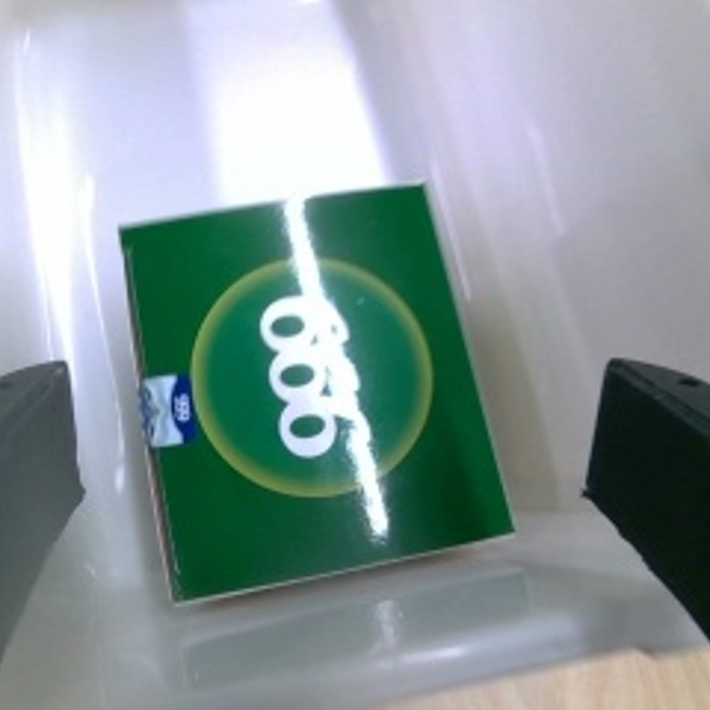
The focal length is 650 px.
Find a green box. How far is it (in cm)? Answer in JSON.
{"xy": [323, 460], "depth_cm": 14.1}
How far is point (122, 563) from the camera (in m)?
0.21
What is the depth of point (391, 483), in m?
0.14
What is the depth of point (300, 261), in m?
0.15
